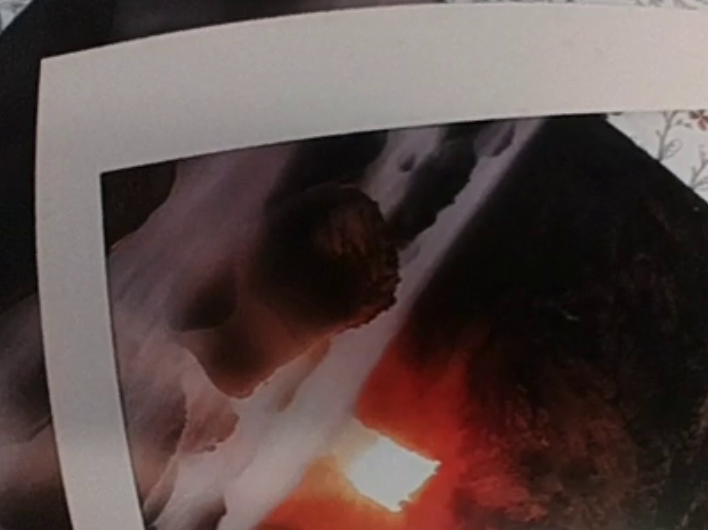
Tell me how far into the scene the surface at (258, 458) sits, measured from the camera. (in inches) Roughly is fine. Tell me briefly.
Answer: 7 in from the camera.
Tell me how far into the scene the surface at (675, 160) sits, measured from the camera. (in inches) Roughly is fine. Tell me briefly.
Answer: 8 in from the camera.
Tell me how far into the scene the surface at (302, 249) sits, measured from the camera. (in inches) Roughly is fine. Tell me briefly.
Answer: 8 in from the camera.
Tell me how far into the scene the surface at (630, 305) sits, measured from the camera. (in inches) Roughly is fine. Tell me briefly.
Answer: 8 in from the camera.
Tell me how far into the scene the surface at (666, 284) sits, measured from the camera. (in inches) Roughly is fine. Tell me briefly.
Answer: 8 in from the camera.
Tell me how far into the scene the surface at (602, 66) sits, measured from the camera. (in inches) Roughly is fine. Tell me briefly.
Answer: 8 in from the camera.
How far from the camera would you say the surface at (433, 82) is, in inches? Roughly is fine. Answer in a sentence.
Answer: That's 8 in.
